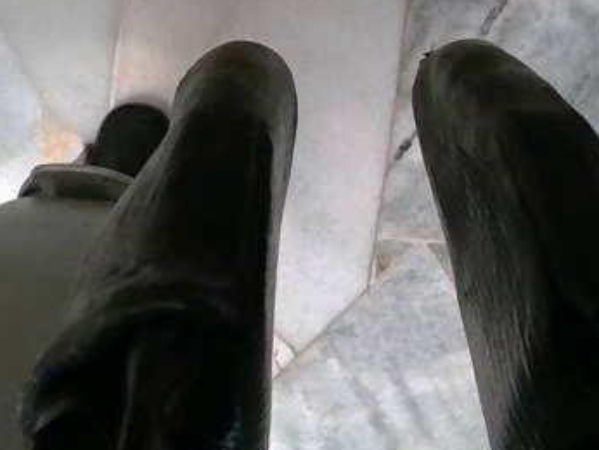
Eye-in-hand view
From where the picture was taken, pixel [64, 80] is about 603 mm away.
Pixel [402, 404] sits 715 mm from the camera.
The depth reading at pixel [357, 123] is 639 mm.
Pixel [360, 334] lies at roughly 693 mm from the camera.
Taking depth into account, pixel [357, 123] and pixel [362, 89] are 32 mm apart.
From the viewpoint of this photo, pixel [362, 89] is 631 mm away.
